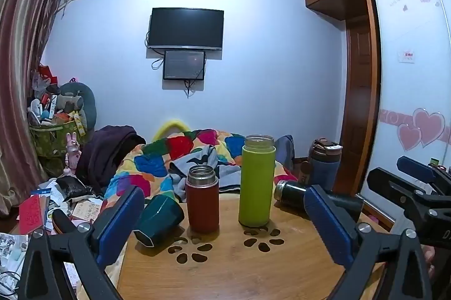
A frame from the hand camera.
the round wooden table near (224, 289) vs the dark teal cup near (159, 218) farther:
The dark teal cup
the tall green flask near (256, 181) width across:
6.3 cm
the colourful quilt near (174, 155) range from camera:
92.6 cm
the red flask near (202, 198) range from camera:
31.8 cm
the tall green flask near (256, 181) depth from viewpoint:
33.6 cm
